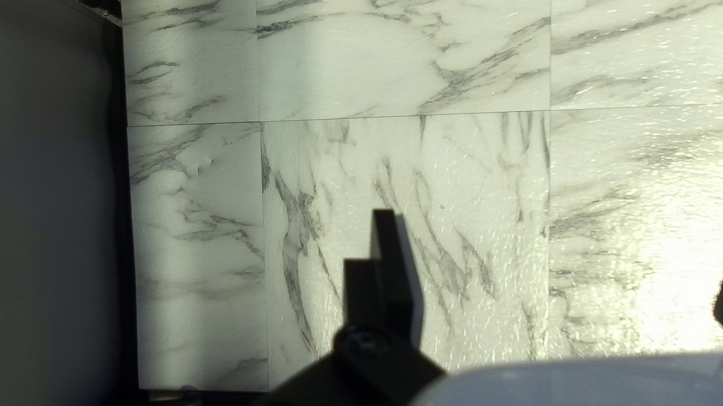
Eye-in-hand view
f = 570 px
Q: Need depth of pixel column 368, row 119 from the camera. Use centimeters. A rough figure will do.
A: roughly 63 cm
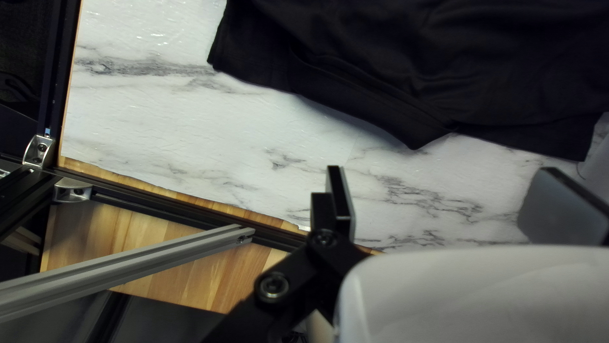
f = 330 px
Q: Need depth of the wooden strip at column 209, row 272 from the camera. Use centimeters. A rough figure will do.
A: roughly 45 cm
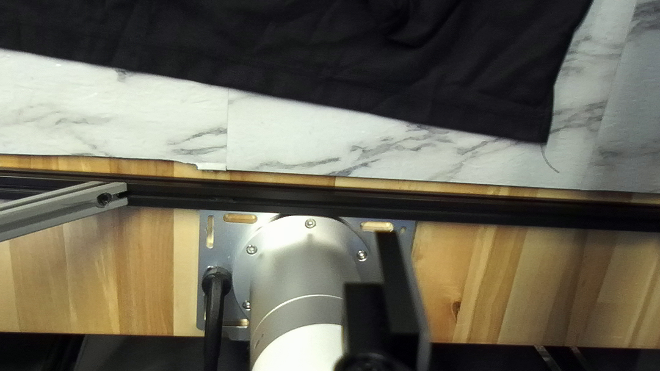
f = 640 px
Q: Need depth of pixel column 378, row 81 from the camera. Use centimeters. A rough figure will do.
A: roughly 51 cm
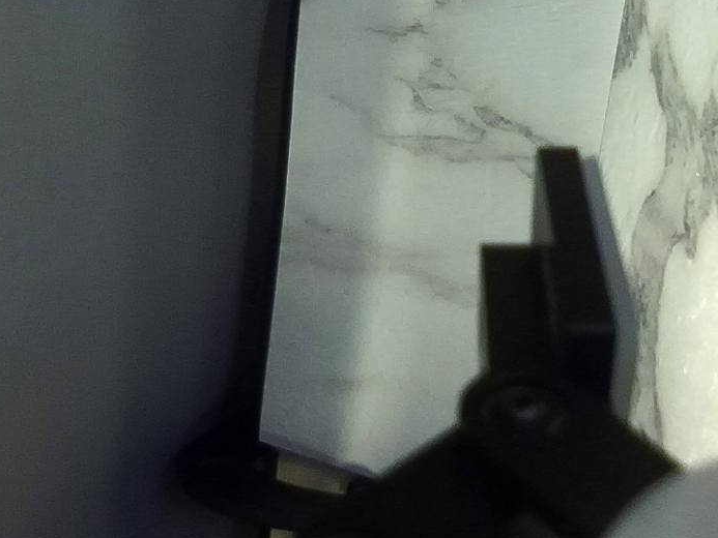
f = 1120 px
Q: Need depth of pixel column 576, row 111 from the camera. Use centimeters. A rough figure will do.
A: roughly 49 cm
